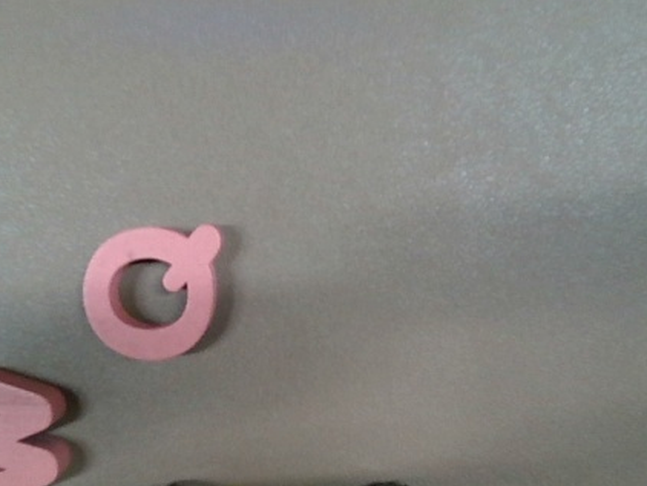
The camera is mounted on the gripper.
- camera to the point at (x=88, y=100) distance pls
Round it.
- Approximately 15 cm.
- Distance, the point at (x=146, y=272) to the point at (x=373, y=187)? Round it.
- It comes to 6 cm.
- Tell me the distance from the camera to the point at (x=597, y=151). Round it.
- About 15 cm.
